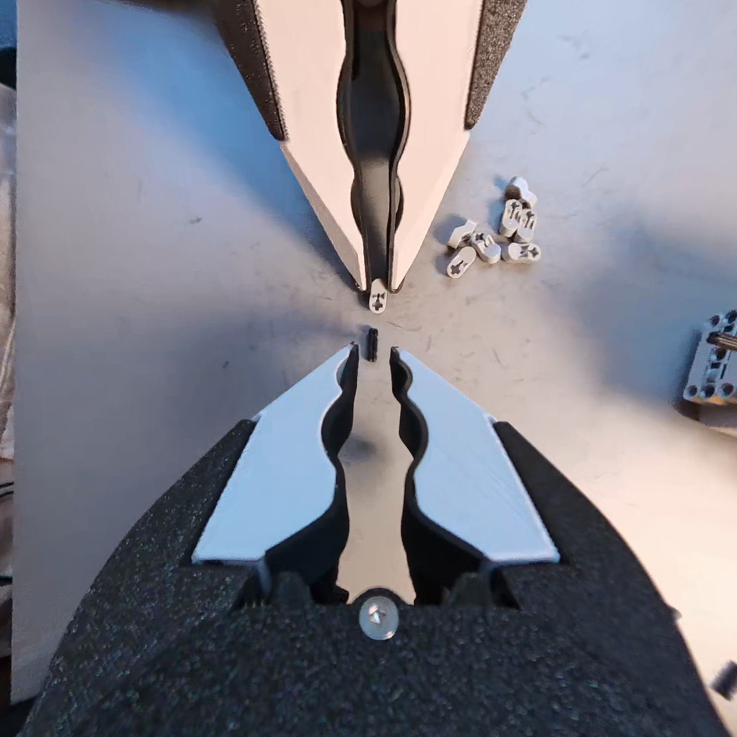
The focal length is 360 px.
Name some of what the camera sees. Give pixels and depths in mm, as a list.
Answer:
- tiny black pin [372,344]: 165 mm

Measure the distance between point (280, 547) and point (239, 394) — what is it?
117 mm

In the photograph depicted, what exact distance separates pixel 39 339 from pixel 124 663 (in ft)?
0.618

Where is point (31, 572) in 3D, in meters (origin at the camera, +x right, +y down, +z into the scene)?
(-0.158, 0.097, 0.165)

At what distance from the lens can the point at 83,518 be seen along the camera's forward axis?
16.7 cm

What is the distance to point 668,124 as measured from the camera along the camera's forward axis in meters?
0.171

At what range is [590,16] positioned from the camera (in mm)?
179

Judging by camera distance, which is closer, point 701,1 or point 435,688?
point 435,688

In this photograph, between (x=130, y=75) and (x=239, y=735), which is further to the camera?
(x=130, y=75)

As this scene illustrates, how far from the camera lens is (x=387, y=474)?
0.161m

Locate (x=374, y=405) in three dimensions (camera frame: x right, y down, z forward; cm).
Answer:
(0.3, 1.9, 16.5)

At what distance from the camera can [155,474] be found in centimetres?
16.8

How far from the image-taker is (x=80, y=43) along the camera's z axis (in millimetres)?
195

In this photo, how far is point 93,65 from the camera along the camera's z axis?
0.634 feet

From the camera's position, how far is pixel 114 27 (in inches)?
7.66

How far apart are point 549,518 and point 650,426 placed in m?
0.127

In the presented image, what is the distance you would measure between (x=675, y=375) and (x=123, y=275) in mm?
264

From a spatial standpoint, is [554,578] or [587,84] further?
[587,84]
